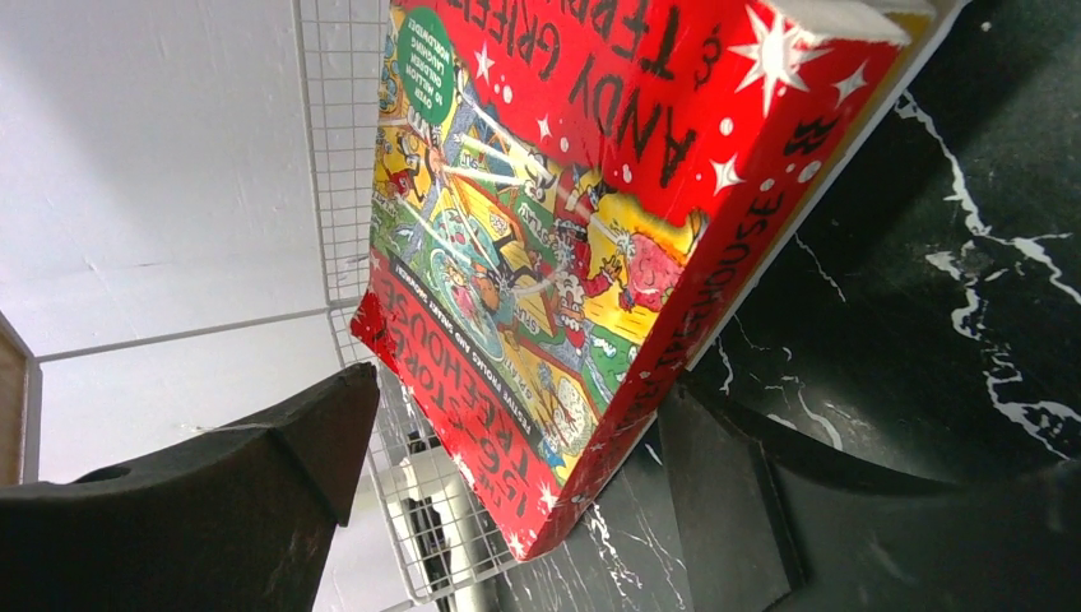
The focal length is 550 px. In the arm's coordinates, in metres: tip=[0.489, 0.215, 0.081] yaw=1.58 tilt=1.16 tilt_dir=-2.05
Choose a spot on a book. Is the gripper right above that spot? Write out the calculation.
Book: pixel (609, 139)
Going straight down, the gripper lands at: (534, 371)
Error right in the picture ~ 0.027 m
Error up in the picture ~ 0.065 m
Picture right, in the arm's axes = (cos(yaw), sin(yaw)) = (cos(1.58), sin(1.58)) = (-0.009, 1.000)
Picture up, in the arm's axes = (-sin(yaw), cos(yaw)) = (-1.000, -0.009)
Move = error right * picture right + error up * picture up = 0.027 * (-0.009, 1.000) + 0.065 * (-1.000, -0.009) = (-0.065, 0.026) m
Goal = tip + move = (0.489, 0.215) + (-0.065, 0.026) = (0.424, 0.241) m
Length of the move = sqrt((-0.065)**2 + 0.026**2) = 0.070 m
Lined up (within 0.02 m)? 0.070 >= 0.02, so no
